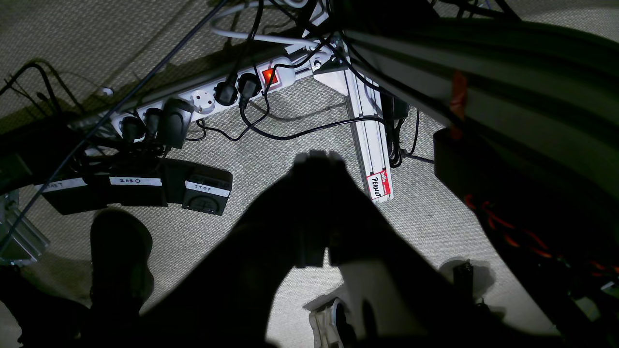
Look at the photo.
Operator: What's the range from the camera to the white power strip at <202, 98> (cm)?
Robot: 48.2 cm or so.
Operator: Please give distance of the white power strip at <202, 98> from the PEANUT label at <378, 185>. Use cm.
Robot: Around 50.3 cm.
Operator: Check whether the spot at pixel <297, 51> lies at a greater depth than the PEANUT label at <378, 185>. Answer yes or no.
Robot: no
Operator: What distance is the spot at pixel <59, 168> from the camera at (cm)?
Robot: Approximately 49.3 cm.
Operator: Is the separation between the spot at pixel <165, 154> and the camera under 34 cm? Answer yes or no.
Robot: no
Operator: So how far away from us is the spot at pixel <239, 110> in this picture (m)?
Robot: I'd say 0.612 m.
